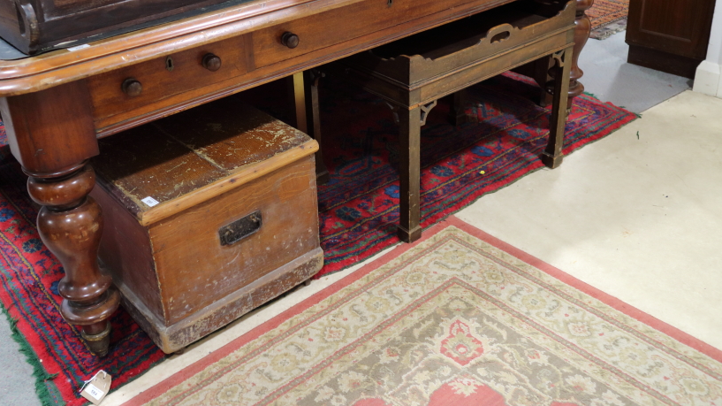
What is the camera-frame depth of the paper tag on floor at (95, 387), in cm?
157.3
